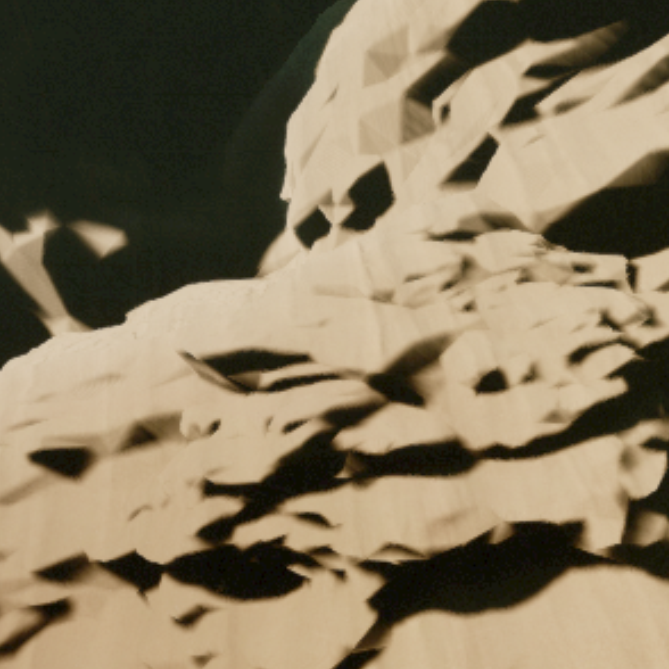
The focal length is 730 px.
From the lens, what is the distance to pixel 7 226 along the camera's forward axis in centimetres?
2086

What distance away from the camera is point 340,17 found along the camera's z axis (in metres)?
21.8

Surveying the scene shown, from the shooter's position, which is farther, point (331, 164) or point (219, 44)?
point (219, 44)

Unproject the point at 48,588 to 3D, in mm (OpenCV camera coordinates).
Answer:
(-4460, 3892, 12051)

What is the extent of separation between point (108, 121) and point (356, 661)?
834 inches

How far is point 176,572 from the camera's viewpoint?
11340 mm

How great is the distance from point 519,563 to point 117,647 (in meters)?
5.90

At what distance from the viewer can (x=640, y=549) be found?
870 cm

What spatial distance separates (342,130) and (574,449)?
33.1 feet

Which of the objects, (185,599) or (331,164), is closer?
(185,599)

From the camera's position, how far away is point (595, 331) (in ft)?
35.3

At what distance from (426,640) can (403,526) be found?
129 centimetres

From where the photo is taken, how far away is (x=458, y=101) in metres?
14.7

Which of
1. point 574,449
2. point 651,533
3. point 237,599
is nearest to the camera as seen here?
point 651,533

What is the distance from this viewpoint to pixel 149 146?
2573cm

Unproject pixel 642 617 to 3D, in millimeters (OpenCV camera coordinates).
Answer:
(3396, 3059, 8312)

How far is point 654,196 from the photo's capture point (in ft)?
40.5

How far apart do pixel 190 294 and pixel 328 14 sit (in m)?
10.7

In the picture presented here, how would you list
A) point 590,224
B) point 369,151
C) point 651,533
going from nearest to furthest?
1. point 651,533
2. point 590,224
3. point 369,151

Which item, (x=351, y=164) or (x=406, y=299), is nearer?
(x=406, y=299)

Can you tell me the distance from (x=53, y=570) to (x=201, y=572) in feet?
9.03

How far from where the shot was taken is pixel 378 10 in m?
15.7

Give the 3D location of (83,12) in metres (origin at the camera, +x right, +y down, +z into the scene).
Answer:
(-8.71, -11.22, 24.35)
